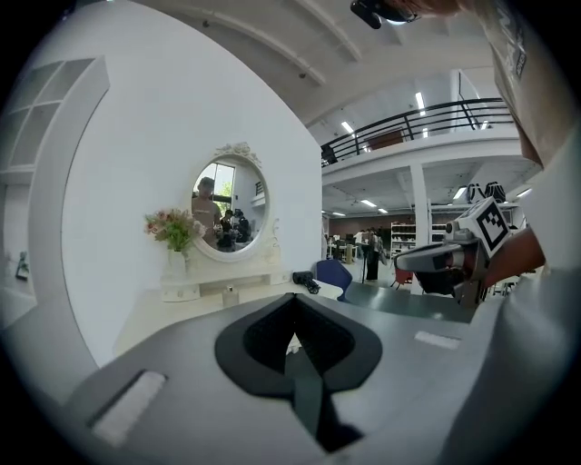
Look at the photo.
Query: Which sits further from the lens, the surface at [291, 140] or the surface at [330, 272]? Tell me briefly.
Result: My answer is the surface at [330, 272].
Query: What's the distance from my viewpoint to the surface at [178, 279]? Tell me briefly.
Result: Somewhere near 0.471 meters.
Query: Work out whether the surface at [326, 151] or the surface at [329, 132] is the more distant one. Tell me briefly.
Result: The surface at [329, 132] is deeper.
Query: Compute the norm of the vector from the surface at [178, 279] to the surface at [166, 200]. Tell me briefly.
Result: About 0.378 meters, straight-line.
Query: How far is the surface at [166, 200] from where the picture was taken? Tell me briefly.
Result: Maybe 0.517 meters.
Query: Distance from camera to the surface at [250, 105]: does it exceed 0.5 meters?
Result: yes
